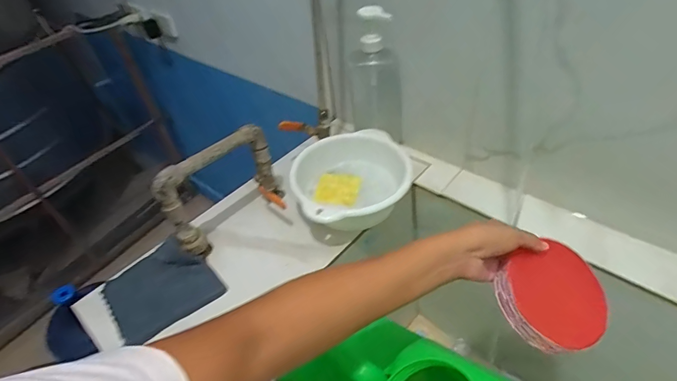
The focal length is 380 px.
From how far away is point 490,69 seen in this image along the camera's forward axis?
59.6cm

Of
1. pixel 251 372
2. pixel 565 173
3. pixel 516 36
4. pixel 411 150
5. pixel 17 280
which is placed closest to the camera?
pixel 251 372

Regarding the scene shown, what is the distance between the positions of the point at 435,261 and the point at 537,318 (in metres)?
0.136

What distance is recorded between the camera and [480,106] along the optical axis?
64.0 cm

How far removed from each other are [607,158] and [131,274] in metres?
0.750

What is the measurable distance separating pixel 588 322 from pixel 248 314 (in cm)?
35.2

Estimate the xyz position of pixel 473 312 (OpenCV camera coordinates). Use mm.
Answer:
(380, 344, 1068)

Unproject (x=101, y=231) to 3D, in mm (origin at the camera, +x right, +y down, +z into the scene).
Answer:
(-1170, 205, 1881)

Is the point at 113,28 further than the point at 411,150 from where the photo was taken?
Yes

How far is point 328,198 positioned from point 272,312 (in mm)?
356

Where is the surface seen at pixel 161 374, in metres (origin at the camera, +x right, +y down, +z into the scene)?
(-0.108, 0.113, 0.233)

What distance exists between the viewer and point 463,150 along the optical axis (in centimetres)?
71.2

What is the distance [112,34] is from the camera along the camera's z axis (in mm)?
1345

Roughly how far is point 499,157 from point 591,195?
0.488 ft

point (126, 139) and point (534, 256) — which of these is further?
point (126, 139)

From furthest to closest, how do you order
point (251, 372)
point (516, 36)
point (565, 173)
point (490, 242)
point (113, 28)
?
point (113, 28), point (565, 173), point (516, 36), point (490, 242), point (251, 372)

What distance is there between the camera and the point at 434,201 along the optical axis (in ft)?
2.314

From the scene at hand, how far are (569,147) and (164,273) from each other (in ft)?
2.176

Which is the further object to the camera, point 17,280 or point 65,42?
point 17,280

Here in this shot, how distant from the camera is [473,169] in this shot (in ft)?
2.351

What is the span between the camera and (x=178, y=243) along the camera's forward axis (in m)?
0.606

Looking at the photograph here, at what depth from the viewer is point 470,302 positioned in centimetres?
107.3

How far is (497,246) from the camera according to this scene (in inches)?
15.54
